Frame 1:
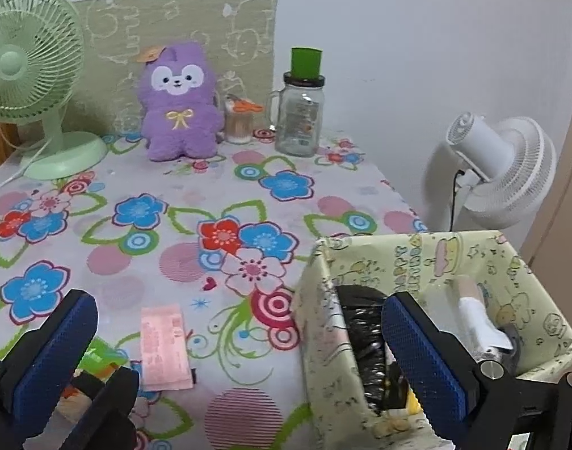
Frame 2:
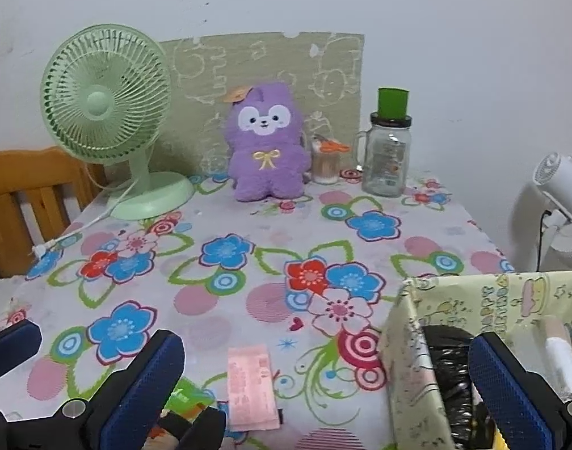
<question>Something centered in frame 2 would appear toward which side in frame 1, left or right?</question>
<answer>left</answer>
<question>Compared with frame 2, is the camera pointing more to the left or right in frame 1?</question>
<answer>right</answer>
